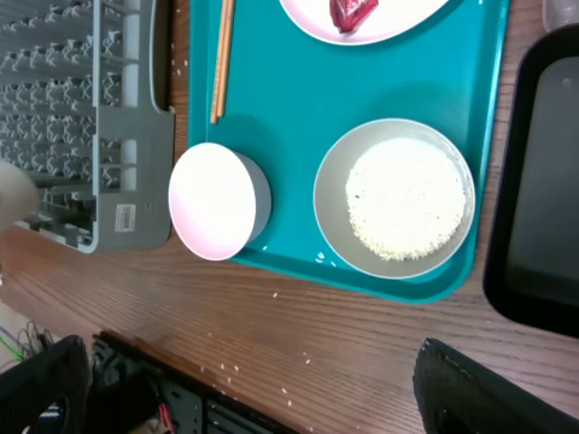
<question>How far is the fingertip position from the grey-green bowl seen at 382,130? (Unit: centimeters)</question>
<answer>Approximately 26cm.</answer>
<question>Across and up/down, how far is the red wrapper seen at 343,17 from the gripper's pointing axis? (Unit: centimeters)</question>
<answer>It's 8cm right and 9cm up in the gripper's frame.</answer>
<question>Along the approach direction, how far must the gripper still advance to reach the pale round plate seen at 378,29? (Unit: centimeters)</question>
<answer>28cm from the fingertips.</answer>
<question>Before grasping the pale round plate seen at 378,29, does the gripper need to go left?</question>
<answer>Nope</answer>
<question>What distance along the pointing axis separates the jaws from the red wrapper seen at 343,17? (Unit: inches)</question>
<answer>Estimated 12in.</answer>
